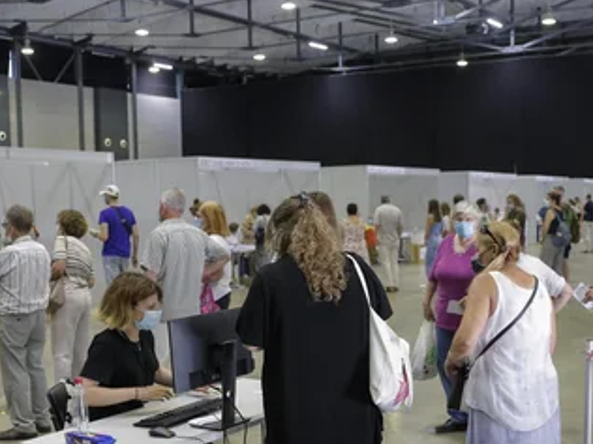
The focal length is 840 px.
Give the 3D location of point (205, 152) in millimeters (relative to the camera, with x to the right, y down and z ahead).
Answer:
(-2783, -2133, 27101)

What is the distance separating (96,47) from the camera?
21783mm

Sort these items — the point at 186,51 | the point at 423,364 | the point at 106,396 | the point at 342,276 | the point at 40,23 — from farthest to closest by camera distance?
the point at 186,51 > the point at 40,23 > the point at 423,364 > the point at 106,396 > the point at 342,276

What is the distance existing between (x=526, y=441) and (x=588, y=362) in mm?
713

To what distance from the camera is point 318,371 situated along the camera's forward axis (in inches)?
101

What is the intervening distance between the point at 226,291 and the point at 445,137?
1900cm

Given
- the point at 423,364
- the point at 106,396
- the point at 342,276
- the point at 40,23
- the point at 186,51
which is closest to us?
the point at 342,276

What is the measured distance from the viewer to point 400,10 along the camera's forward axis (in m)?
18.5

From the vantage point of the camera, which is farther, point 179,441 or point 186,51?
point 186,51

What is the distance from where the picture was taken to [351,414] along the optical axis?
2606mm

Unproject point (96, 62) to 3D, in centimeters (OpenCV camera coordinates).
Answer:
(-495, -396, 2233)

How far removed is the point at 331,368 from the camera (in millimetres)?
2569

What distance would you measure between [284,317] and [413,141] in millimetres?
22441

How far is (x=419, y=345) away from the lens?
13.2 ft

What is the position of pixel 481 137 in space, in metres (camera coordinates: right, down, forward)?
(5.25, -2.40, 23.73)

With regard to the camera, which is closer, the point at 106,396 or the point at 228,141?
the point at 106,396

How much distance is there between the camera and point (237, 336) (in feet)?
9.55

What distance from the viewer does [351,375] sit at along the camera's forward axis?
8.51ft

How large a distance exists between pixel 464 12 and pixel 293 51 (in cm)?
795

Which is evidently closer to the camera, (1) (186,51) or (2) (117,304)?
(2) (117,304)

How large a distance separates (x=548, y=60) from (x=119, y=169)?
13792mm

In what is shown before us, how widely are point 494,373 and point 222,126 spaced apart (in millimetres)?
24766

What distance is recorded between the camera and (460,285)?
4.39m
